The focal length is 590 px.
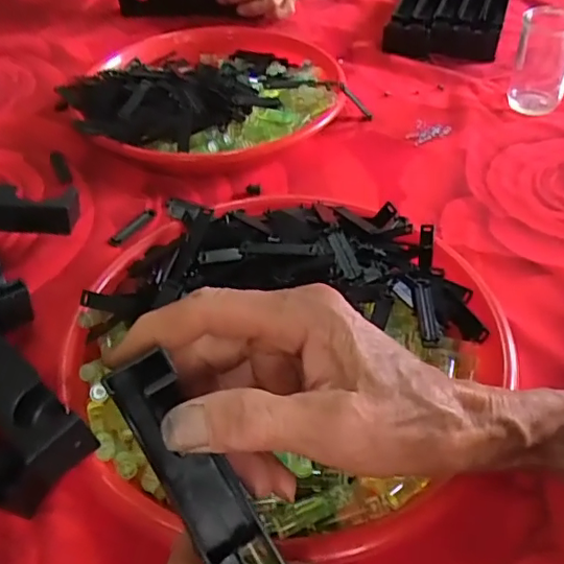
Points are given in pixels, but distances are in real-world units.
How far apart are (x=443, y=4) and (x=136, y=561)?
71.5 centimetres

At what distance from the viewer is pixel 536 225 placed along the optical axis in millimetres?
450

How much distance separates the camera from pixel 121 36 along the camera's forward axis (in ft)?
2.269

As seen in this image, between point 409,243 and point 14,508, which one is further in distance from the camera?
point 409,243

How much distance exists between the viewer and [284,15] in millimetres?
687

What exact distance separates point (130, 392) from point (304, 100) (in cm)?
35.7

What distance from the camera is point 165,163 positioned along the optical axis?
484 millimetres

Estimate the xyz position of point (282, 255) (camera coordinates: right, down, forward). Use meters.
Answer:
(0.000, -0.016, 0.345)

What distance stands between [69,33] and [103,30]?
4.3cm

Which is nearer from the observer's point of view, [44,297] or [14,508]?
[14,508]

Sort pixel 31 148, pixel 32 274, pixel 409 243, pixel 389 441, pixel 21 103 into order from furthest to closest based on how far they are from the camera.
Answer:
pixel 21 103 → pixel 31 148 → pixel 32 274 → pixel 409 243 → pixel 389 441

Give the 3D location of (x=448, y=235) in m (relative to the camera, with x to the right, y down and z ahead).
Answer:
(0.122, -0.034, 0.435)

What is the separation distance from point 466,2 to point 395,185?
401 mm

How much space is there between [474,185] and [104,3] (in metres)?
0.546

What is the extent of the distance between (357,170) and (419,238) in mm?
128

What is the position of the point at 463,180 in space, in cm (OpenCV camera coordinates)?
(15.0, -8.4, 49.1)

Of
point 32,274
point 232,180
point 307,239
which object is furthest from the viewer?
point 232,180

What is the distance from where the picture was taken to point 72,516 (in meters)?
0.296

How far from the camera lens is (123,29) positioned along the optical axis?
70.9cm

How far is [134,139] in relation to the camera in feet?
1.617

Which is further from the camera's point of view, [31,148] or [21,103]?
[21,103]

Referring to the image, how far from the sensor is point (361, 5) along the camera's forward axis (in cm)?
72.4

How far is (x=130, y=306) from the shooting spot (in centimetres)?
34.6
